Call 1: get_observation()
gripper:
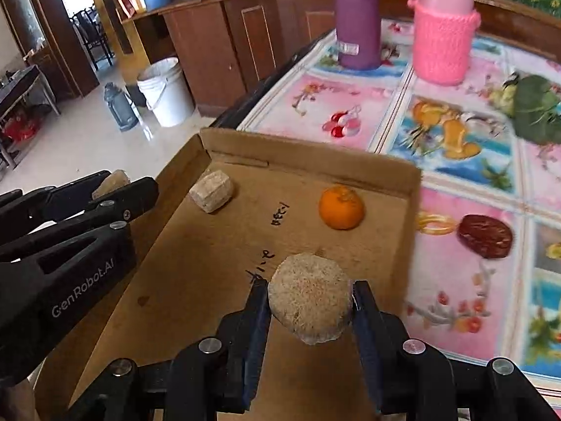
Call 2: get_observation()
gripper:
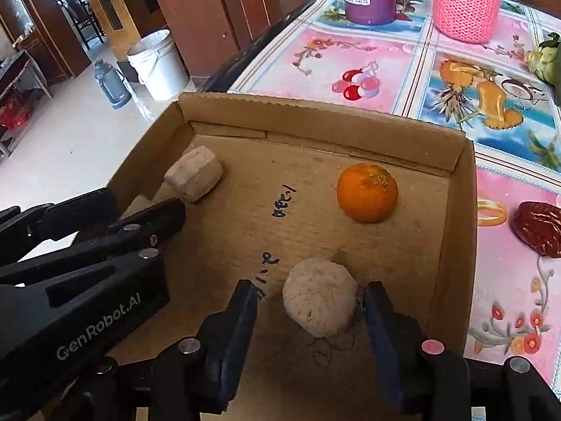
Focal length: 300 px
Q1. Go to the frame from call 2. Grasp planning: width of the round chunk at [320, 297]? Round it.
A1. I'd put it at 0.03 m.

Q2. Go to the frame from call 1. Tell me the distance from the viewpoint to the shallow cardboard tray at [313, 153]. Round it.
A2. 0.24 m from the camera.

